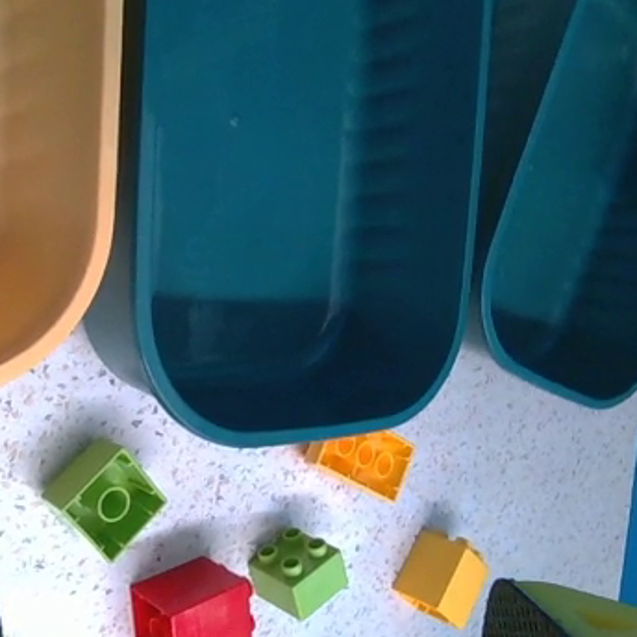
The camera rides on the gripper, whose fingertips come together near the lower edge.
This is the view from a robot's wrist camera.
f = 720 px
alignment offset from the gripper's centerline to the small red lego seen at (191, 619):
1.9 cm left, 14.7 cm down.
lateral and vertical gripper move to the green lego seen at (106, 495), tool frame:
5.1 cm left, 9.8 cm down.
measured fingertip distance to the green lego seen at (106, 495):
18.5 cm.
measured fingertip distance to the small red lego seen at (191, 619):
20.0 cm.
